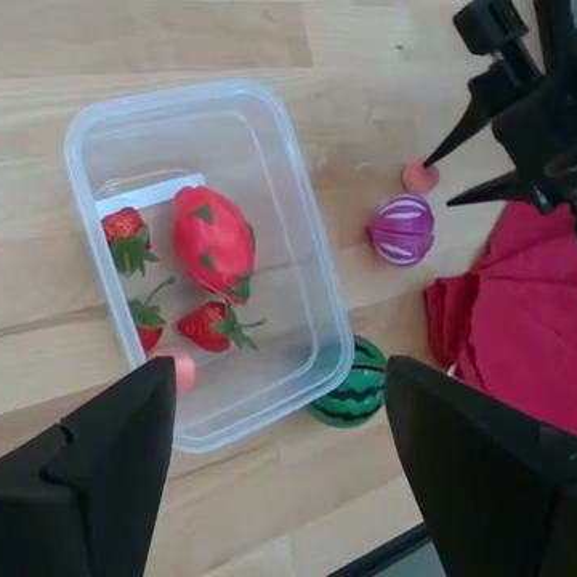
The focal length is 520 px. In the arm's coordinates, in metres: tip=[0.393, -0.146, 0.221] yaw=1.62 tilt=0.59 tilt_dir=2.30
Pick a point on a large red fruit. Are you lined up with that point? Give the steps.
Large red fruit: at (212, 241)
Going straight down, the gripper lands at: (116, 337)
Offset right in the picture ≈ 0.065 m
Offset up in the picture ≈ 0.050 m
Picture right, in the arm's axes = (cos(yaw), sin(yaw)) = (cos(1.62), sin(1.62)) = (-0.049, 0.999)
Picture up, in the arm's axes = (-sin(yaw), cos(yaw)) = (-0.999, -0.049)
Move = offset right × picture right + offset up × picture up = 0.065 × (-0.049, 0.999) + 0.050 × (-0.999, -0.049) = (-0.053, 0.062) m
Target = tip + move = (0.393, -0.146) + (-0.053, 0.062) = (0.340, -0.084) m
Distance to move = √((-0.053)² + 0.062²) = 0.082 m
Lined up (within 0.02 m)? 0.082 ≥ 0.02, so no
